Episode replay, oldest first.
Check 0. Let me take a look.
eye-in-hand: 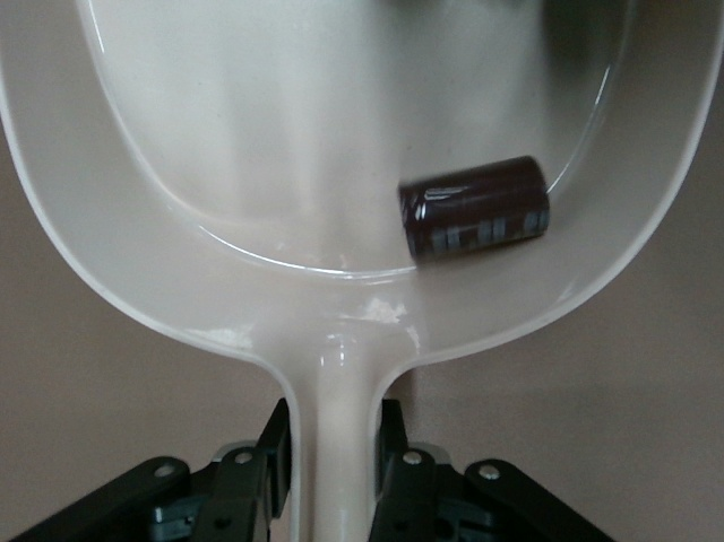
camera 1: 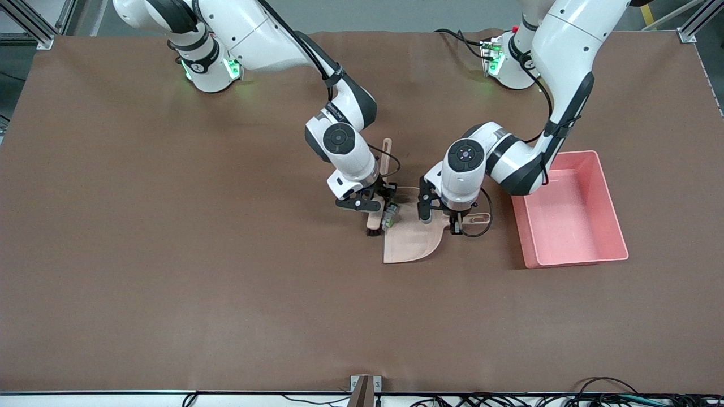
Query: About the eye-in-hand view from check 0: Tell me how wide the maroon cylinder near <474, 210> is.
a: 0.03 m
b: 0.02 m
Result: a
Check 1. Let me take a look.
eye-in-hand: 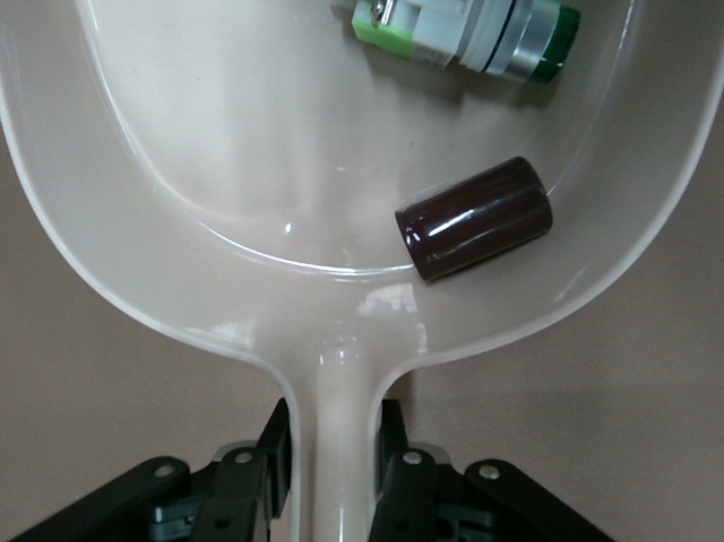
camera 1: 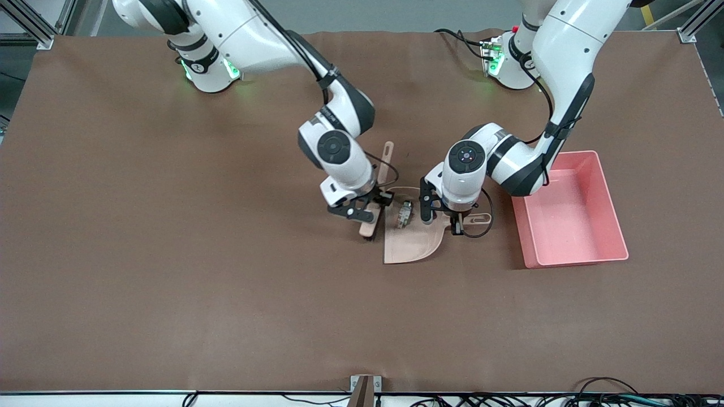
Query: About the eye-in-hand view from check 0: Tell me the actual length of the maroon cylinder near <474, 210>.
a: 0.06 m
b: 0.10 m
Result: a
